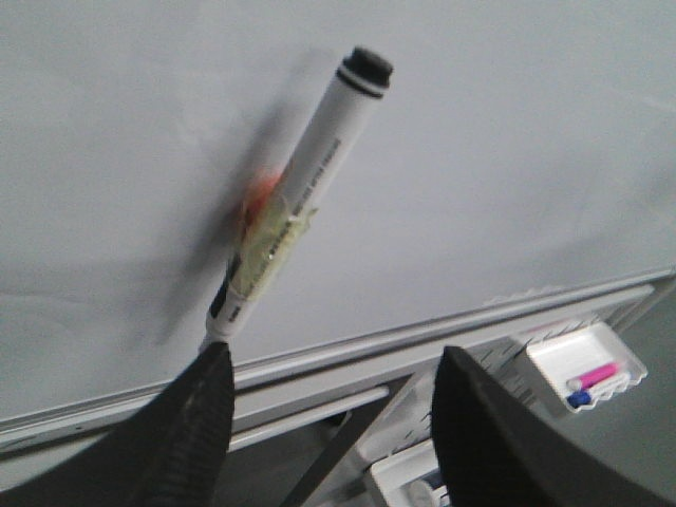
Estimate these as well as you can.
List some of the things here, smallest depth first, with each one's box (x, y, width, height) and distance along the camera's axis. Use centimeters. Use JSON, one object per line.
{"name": "white marker", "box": [203, 48, 190, 298], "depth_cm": 14.2}
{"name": "white plastic tray", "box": [514, 322, 133, 95], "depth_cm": 61.8}
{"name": "pink marker", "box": [566, 362, 54, 29], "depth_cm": 65.8}
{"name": "white plastic tray", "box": [364, 439, 81, 68], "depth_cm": 67.4}

